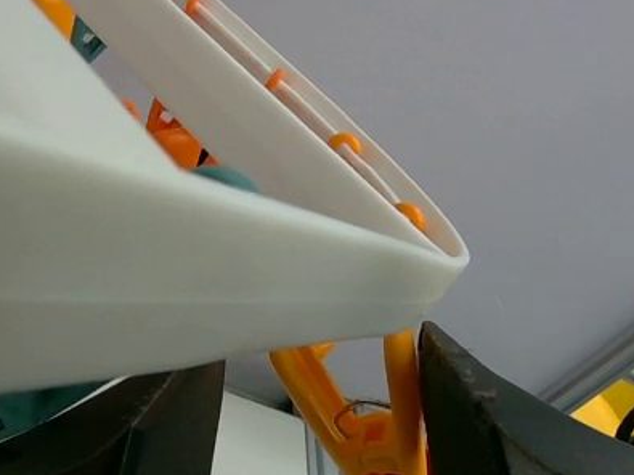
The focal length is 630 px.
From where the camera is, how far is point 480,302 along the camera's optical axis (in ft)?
2.31

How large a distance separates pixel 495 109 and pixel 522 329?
0.29 metres

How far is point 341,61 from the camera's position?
52.7 cm

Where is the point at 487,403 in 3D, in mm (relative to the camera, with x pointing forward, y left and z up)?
(93, -25, -25)

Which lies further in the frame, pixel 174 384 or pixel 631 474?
pixel 174 384

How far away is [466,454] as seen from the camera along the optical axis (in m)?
0.09

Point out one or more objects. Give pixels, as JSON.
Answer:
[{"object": "orange clip", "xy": [358, 426]}]

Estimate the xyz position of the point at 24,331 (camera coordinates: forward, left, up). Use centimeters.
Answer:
(6.1, 2.9, -0.9)

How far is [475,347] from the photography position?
74.6 centimetres

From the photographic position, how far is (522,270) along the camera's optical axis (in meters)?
0.68

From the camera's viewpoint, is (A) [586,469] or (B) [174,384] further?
(B) [174,384]

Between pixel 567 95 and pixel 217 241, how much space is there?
0.56 m

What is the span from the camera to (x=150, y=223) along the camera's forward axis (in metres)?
0.07

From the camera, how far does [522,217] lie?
0.64m

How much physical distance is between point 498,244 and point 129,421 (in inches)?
24.07

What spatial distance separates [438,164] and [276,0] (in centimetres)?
21.2

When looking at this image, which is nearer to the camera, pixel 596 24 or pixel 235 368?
pixel 596 24

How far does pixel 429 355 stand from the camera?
0.12 meters
